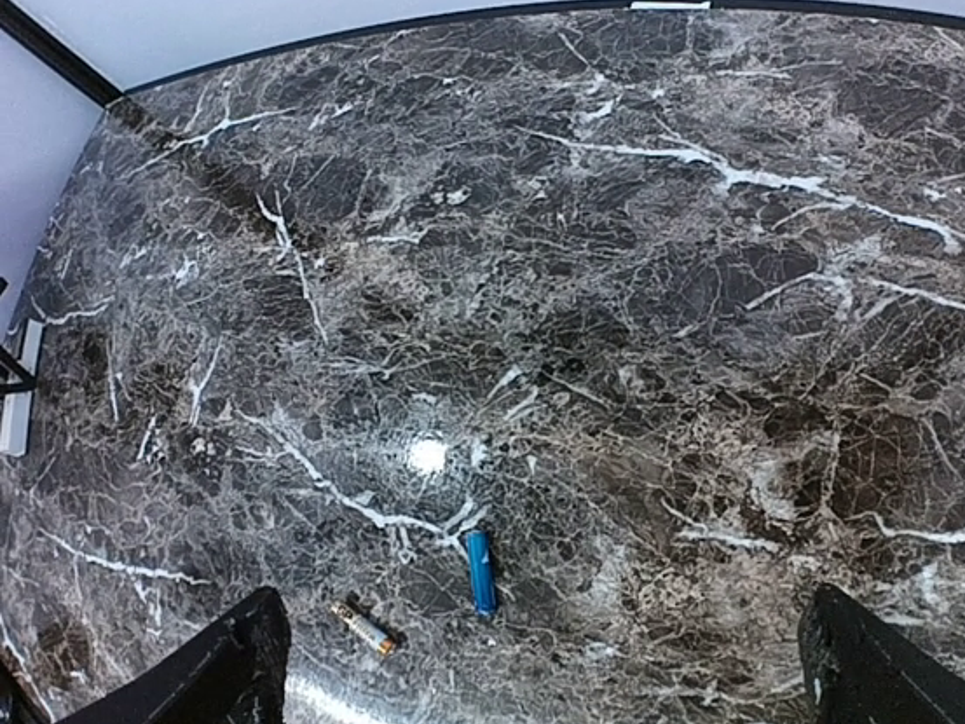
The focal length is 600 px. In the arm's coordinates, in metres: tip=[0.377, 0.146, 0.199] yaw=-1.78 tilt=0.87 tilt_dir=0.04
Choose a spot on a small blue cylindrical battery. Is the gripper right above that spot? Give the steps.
Small blue cylindrical battery: pixel (475, 541)
Spot straight below the gripper: (660, 580)
Offset right in the picture ≈ -0.090 m
Offset up in the picture ≈ 0.021 m
Picture right, in the arm's axes = (cos(yaw), sin(yaw)) = (cos(-1.78), sin(-1.78)) = (-0.208, -0.978)
Picture up, in the arm's axes = (-sin(yaw), cos(yaw)) = (0.978, -0.208)
Move = offset right * picture right + offset up * picture up = -0.090 * (-0.208, -0.978) + 0.021 * (0.978, -0.208) = (0.039, 0.084) m
Goal = tip + move = (0.377, 0.146) + (0.039, 0.084) = (0.416, 0.230) m
Length of the move = sqrt(0.039^2 + 0.084^2) = 0.093 m
Lined up (within 0.02 m)? 0.093 >= 0.02, so no
